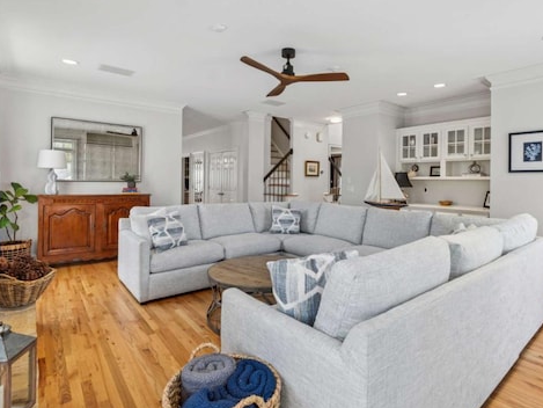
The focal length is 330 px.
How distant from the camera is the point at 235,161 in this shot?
282 inches

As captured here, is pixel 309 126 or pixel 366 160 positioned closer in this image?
pixel 366 160

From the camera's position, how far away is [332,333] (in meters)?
1.20

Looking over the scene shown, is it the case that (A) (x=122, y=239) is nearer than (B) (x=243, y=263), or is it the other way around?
(B) (x=243, y=263)

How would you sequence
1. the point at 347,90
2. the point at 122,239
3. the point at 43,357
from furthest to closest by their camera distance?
the point at 347,90 → the point at 122,239 → the point at 43,357

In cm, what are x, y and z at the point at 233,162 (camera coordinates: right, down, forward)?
(-81, -91, 729)

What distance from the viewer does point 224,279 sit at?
8.36ft

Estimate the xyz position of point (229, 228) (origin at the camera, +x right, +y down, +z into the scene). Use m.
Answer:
(-0.50, 0.30, 4.20)

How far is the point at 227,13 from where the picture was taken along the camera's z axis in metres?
2.50

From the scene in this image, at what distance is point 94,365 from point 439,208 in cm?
446

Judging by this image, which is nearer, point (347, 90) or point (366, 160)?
point (347, 90)

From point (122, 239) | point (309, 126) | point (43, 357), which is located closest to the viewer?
point (43, 357)

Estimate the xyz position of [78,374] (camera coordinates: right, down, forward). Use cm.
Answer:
(-114, 101, 212)

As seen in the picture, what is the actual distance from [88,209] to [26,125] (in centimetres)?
134

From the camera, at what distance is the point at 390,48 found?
3.04m

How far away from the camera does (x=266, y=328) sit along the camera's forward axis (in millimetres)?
1366

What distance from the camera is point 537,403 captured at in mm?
1739

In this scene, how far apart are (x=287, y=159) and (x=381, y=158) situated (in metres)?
3.47

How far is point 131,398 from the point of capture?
1.89 meters

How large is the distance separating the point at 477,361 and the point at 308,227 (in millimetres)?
2935

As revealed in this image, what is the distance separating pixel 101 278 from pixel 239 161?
3627 millimetres

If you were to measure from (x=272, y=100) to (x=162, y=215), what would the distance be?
271 cm

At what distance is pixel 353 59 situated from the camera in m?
3.35
